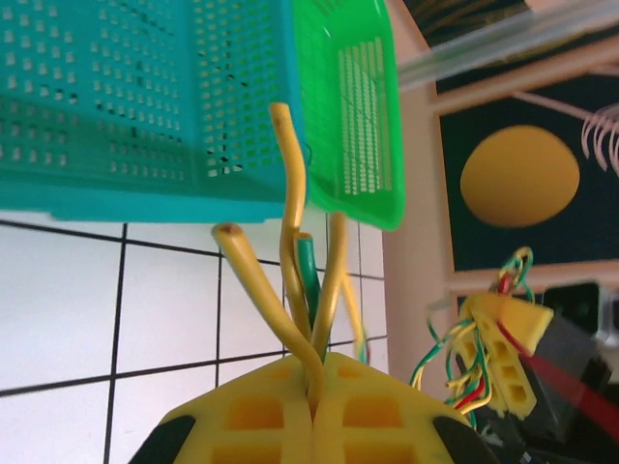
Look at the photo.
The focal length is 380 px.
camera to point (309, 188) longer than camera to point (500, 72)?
No
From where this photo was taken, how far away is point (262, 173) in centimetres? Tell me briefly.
Depth: 33.1 centimeters.
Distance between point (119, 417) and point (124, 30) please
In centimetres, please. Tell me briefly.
About 30.3 centimeters.
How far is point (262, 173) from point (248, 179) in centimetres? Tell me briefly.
roughly 1.5 centimeters
